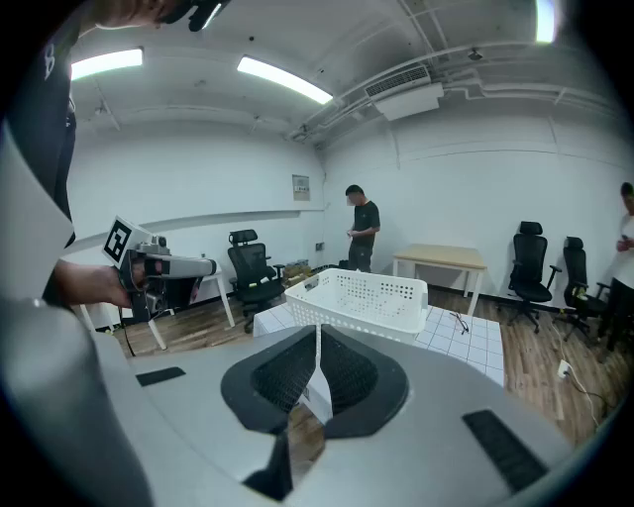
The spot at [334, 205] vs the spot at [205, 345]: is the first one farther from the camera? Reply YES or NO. YES.
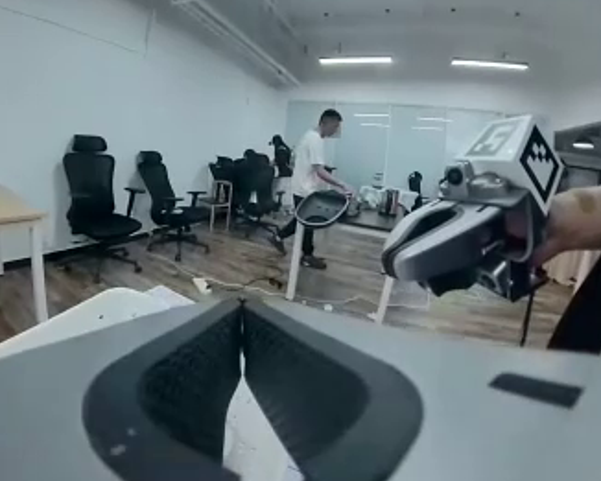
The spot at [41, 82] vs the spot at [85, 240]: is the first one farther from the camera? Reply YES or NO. NO.
